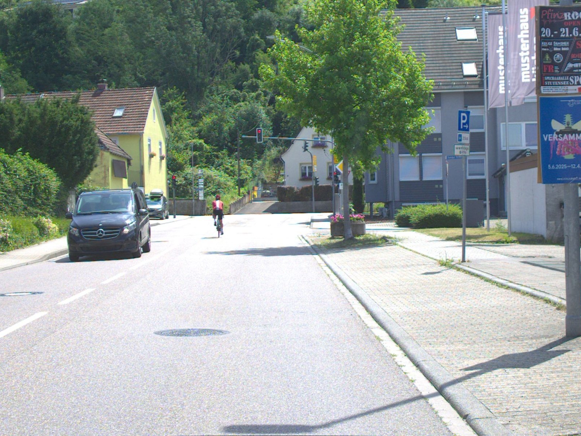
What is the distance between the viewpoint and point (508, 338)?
42.5ft

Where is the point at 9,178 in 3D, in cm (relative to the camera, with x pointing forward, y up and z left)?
(4241, 133, 960)

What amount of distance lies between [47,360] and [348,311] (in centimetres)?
603

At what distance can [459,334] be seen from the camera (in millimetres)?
13654

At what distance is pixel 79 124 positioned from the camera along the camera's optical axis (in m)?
55.3

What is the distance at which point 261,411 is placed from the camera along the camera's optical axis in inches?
353

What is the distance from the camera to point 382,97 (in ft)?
120

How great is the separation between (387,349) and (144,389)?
342cm

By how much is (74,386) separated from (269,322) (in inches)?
217

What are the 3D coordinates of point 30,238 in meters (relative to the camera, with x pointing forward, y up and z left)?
(38.75, -0.65, 8.12)

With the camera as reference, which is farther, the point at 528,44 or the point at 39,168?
the point at 39,168

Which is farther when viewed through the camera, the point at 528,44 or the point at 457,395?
the point at 528,44

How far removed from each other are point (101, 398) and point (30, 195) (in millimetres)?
37500

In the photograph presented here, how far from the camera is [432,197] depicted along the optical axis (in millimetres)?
70529

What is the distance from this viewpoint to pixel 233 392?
9750 millimetres

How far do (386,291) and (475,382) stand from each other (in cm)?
933

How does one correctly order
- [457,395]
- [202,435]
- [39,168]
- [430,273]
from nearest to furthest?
[202,435], [457,395], [430,273], [39,168]

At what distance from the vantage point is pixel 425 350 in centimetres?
1233

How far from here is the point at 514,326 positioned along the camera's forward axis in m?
14.0

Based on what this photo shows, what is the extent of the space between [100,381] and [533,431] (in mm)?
3843

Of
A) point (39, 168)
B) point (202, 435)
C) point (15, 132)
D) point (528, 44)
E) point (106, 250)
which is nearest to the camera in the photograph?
point (202, 435)

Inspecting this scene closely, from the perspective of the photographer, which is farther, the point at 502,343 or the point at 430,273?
the point at 430,273

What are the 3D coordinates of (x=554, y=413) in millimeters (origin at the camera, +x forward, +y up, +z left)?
(8523, -1324, -1799)
